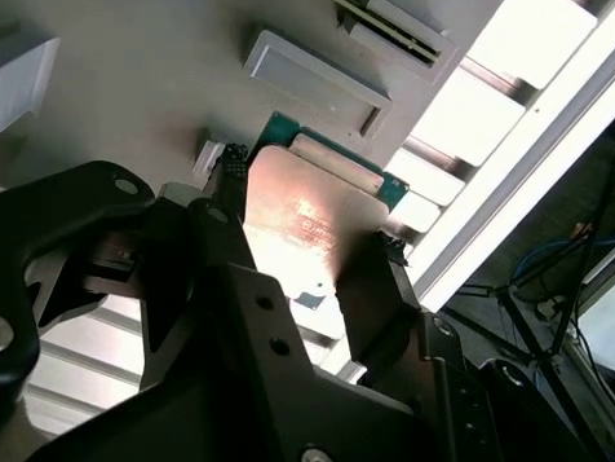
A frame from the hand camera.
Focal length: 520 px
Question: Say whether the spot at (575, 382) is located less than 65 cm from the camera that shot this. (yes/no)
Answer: no

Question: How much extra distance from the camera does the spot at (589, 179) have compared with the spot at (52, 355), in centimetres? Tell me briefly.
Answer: 91.7 cm, approximately.

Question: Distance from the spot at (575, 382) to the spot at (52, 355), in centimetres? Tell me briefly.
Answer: That's roughly 112.8 cm.

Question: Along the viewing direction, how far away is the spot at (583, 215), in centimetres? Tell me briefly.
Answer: It's about 125.4 cm away.

